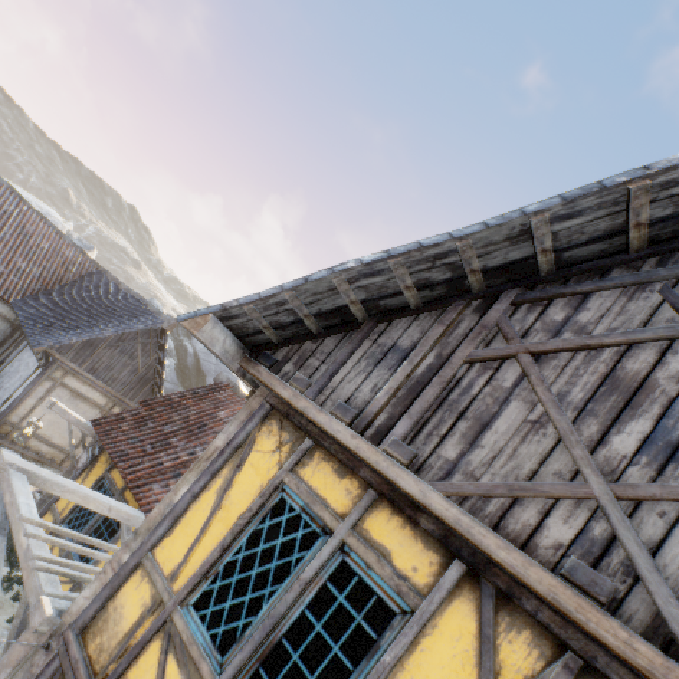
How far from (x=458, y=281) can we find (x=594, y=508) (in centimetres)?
187

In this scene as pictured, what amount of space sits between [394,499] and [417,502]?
1.06 ft

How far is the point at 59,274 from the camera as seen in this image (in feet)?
56.8

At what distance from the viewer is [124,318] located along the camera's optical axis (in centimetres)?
1447

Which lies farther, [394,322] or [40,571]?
[40,571]

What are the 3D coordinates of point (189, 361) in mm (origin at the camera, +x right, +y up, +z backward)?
(-11291, -1746, -33303)

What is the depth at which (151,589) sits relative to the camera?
12.4ft

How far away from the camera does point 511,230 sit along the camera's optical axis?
3.40 metres

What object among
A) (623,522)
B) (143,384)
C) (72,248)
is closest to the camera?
(623,522)

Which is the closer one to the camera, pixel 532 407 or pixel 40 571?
pixel 532 407

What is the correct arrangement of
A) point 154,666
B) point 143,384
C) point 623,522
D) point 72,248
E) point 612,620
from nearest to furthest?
point 612,620
point 623,522
point 154,666
point 143,384
point 72,248

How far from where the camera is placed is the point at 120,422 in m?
10.3

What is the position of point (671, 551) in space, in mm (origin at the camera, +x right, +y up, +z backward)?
(1645, -1074, -2420)

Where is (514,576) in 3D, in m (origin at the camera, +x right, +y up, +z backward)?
(0.96, -1.32, -2.59)

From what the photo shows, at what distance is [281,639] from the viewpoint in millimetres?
3119

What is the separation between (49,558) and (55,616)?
0.89m

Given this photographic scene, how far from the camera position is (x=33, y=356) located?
45.6ft

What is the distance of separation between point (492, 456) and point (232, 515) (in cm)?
226

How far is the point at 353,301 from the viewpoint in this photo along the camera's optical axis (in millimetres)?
4011

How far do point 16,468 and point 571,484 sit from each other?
6.72 metres

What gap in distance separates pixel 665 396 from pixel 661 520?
74 cm

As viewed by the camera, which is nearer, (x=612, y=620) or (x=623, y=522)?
(x=612, y=620)

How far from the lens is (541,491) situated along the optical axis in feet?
9.17
